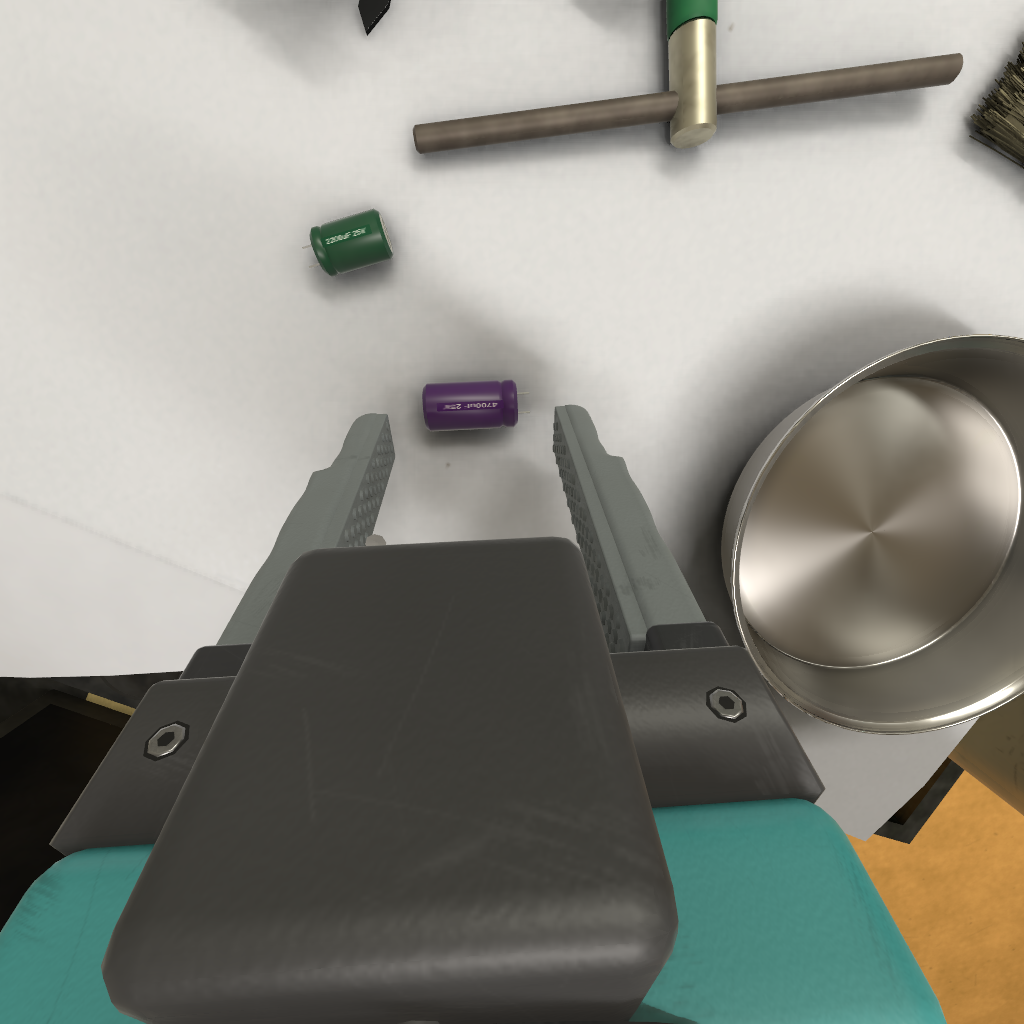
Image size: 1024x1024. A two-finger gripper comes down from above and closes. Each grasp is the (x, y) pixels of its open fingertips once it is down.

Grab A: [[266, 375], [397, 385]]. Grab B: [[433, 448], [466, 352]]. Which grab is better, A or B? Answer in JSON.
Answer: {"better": "B", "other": "misses"}

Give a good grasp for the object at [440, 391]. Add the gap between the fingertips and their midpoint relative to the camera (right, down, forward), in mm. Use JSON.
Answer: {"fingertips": [[468, 351], [472, 455]], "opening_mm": 40, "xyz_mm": [-16, -42, 188]}

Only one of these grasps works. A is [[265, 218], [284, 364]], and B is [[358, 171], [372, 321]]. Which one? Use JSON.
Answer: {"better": "B", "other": "misses"}

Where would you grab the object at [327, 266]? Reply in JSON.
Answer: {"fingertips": [[338, 192], [374, 303]]}

